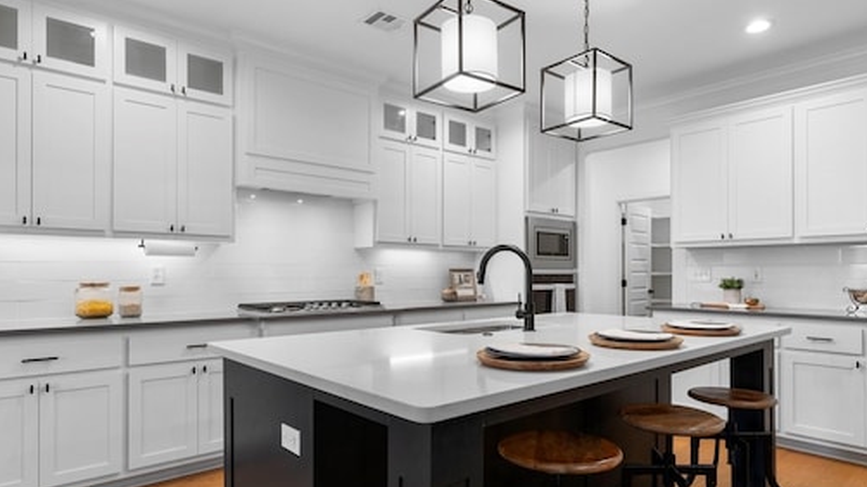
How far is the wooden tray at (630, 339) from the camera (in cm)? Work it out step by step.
Edges: (588, 338), (683, 341)
Physical size ≈ 31.7 cm
Size in pixels = √((683 - 588)² + (341 - 338)²) = 95 px
Focal length ≈ 560 px
Distance from the camera = focal length × physical size / size in pixels = 560 × 31.7 / 95 = 186.9 cm
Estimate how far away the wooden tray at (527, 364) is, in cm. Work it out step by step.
Edges: (478, 360), (588, 362)
Physical size ≈ 29.7 cm
Size in pixels = √((588 - 478)² + (362 - 360)²) = 110 px
Distance from the camera = focal length × physical size / size in pixels = 560 × 29.7 / 110 = 151.2 cm
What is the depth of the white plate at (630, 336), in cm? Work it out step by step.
Edges: (595, 333), (673, 337)
Physical size ≈ 27.0 cm
Size in pixels = √((673 - 595)² + (337 - 333)²) = 78 px
Distance from the camera = focal length × physical size / size in pixels = 560 × 27.0 / 78 = 193.8 cm
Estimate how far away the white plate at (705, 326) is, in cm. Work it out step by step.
Edges: (666, 324), (736, 326)
Physical size ≈ 29.2 cm
Size in pixels = √((736 - 666)² + (326 - 324)²) = 70 px
Distance from the camera = focal length × physical size / size in pixels = 560 × 29.2 / 70 = 233.6 cm
